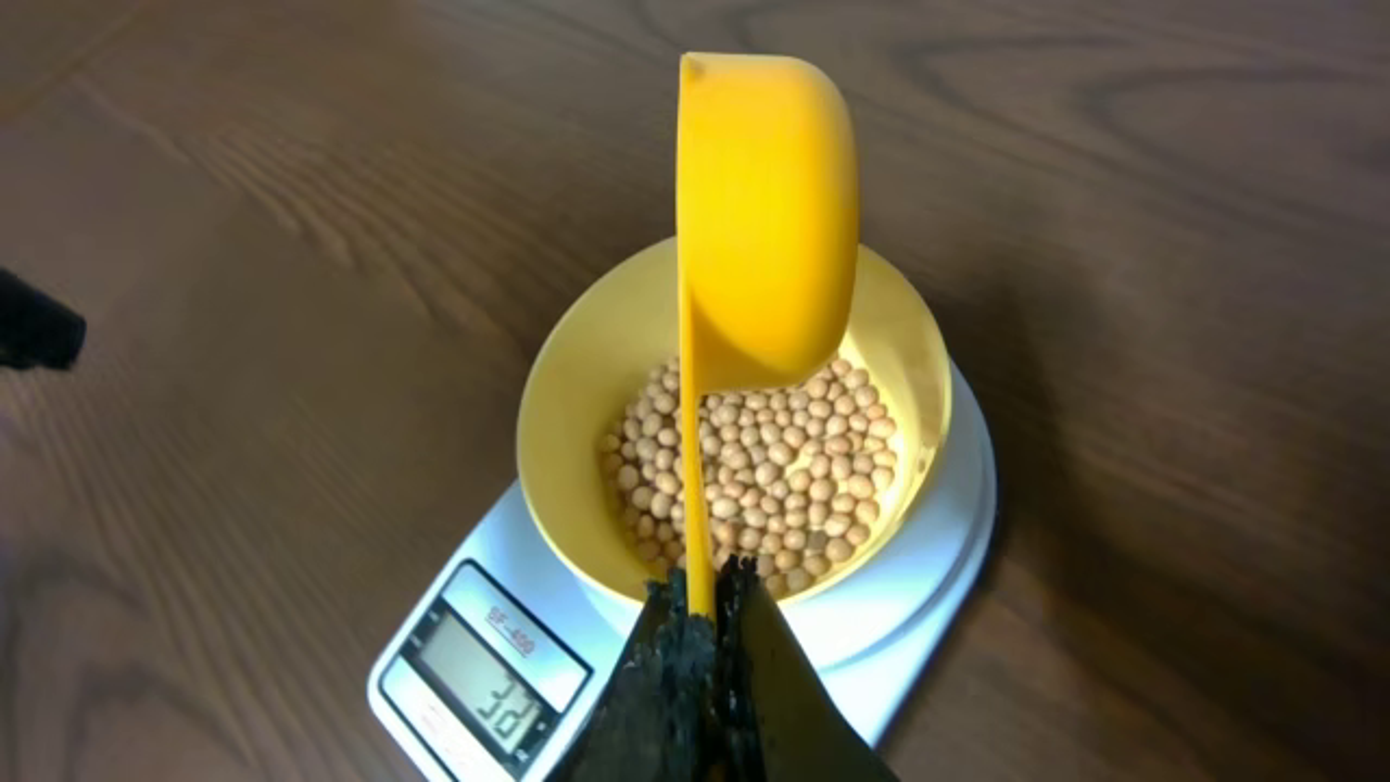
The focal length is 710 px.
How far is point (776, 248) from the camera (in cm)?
11.6
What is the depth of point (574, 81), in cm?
42.6
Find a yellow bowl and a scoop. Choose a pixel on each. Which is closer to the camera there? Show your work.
Yellow bowl: at (611, 339), depth ~ 23.2 cm
Scoop: at (765, 137), depth ~ 11.6 cm
Compare the depths: 11.6 < 23.2
Closer to the camera: scoop
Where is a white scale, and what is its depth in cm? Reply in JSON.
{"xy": [494, 665], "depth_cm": 23.8}
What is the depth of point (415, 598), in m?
0.28
